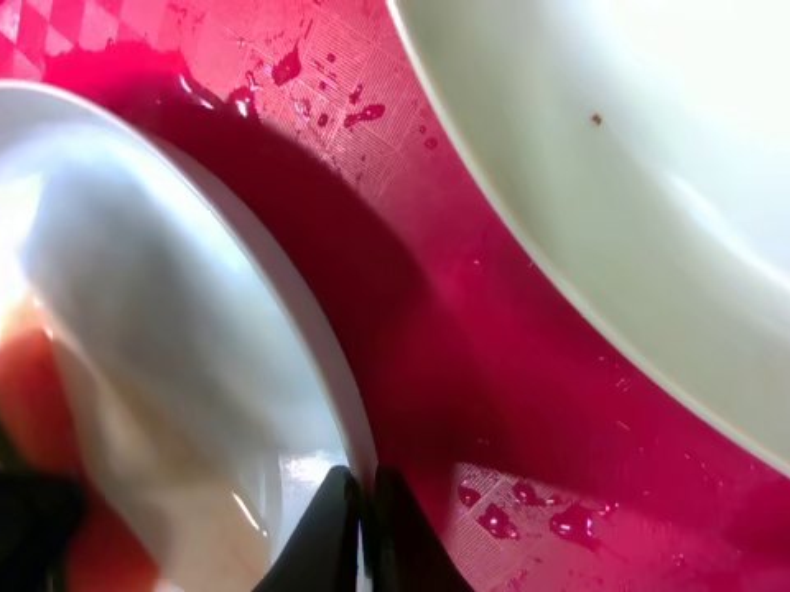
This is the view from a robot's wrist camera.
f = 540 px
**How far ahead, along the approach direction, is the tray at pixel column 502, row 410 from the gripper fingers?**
roughly 0.007 meters

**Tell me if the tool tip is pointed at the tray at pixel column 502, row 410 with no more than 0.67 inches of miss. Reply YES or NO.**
NO

